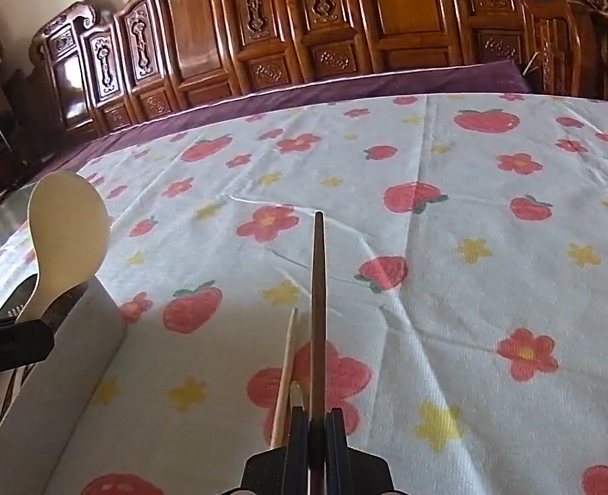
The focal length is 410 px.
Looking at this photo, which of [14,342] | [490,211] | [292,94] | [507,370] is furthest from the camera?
[292,94]

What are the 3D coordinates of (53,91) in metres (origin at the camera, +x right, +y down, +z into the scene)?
(-1.174, -0.797, 1.591)

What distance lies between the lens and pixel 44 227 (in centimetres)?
15.7

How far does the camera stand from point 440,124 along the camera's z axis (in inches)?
17.88

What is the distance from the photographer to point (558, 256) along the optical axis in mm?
243

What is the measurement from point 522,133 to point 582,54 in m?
0.269

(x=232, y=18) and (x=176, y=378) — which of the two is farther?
(x=232, y=18)

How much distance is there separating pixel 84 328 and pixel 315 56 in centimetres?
114.6

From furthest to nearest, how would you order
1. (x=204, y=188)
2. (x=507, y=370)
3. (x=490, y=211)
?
(x=204, y=188) → (x=490, y=211) → (x=507, y=370)

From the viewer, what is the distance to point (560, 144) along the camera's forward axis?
366 mm

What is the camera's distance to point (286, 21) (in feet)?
3.788

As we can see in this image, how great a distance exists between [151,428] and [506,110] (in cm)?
50.9

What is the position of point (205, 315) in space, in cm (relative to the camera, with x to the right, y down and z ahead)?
(-7.1, 4.8, 28.8)

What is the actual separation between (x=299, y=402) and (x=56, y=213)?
156 millimetres

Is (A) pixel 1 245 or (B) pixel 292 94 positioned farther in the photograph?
(B) pixel 292 94

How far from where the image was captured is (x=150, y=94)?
1.435 meters

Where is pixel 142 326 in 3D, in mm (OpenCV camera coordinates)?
(-127, 58, 298)

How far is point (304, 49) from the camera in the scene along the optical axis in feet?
3.855

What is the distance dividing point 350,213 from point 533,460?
0.241m

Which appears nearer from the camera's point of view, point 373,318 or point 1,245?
point 373,318

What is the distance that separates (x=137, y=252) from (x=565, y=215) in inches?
15.47

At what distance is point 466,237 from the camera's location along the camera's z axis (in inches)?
11.08

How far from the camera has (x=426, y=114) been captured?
0.486m
